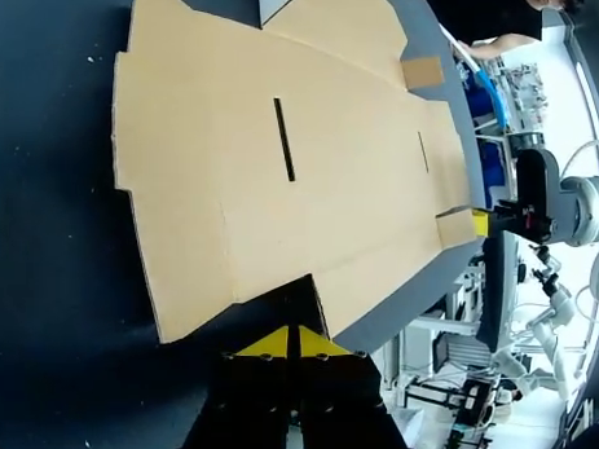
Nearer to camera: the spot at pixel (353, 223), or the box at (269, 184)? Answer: The box at (269, 184)
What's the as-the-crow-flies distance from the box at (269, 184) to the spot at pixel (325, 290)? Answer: 6 cm
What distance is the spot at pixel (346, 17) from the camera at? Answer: 18 cm
